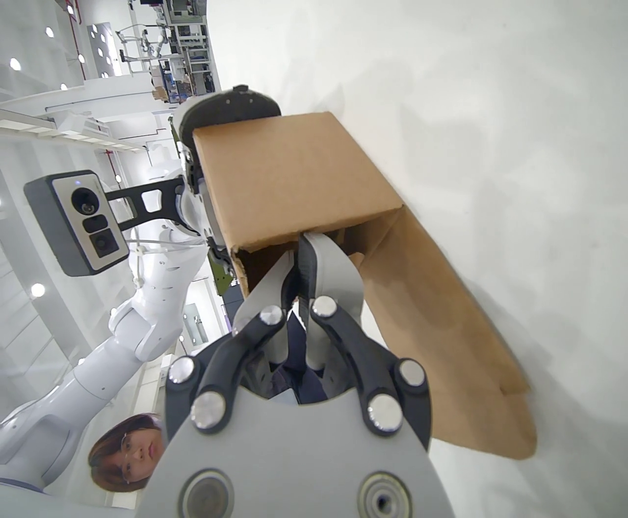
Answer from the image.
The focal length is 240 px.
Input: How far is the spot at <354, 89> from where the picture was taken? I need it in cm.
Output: Looks like 11 cm.
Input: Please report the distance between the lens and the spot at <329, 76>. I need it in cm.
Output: Looks like 13 cm.
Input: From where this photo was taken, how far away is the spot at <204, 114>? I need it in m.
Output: That's 0.12 m.
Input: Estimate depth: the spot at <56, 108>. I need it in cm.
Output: Roughly 363 cm.
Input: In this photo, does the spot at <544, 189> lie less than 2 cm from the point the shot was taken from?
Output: No.
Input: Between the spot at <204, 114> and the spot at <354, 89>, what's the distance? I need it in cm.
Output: ~8 cm
